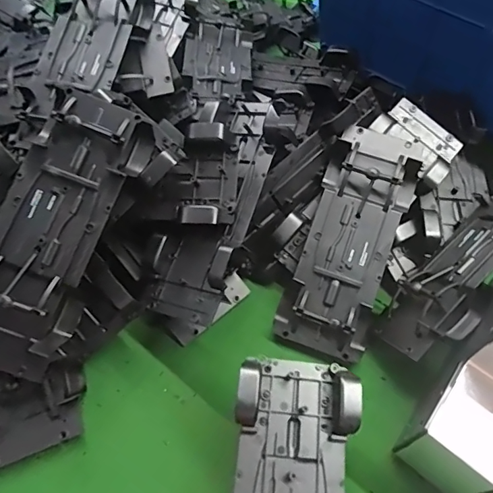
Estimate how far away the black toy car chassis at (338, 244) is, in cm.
38.2
